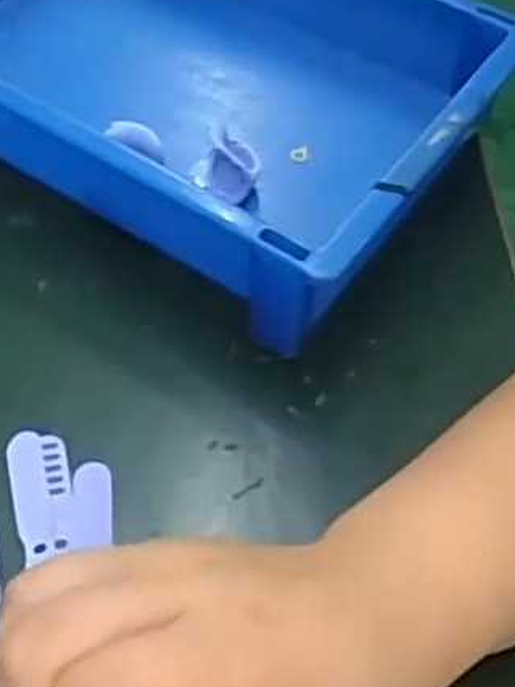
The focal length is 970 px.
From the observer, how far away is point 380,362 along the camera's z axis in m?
0.437

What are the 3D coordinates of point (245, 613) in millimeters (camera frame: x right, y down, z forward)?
(-3, 63, 237)

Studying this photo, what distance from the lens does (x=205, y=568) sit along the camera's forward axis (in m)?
0.252

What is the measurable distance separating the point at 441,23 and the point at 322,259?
0.195 m

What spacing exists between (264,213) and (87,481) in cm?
15.9

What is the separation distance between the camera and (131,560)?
0.827ft

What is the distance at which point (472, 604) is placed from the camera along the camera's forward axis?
11.92 inches

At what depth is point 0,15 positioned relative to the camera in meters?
0.555

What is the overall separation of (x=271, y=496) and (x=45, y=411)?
0.099 metres

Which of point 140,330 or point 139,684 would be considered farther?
point 140,330

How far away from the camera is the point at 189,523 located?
388 millimetres

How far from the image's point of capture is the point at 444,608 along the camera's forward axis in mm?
296

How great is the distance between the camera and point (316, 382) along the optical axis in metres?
0.423

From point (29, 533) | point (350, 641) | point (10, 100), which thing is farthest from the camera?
point (10, 100)

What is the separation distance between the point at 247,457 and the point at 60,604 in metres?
0.173

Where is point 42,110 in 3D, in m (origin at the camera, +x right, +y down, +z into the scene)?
(-0.096, -0.104, 0.420)

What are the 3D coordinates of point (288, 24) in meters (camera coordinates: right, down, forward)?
(0.019, -0.186, 0.546)

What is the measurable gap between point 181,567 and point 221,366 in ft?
0.609

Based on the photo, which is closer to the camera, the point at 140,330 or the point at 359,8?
the point at 140,330

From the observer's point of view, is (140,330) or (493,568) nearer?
(493,568)

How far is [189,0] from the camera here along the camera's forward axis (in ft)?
1.890

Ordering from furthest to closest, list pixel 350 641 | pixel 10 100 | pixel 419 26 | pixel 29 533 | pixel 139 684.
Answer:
1. pixel 419 26
2. pixel 10 100
3. pixel 29 533
4. pixel 350 641
5. pixel 139 684

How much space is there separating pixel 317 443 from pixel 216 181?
138 millimetres
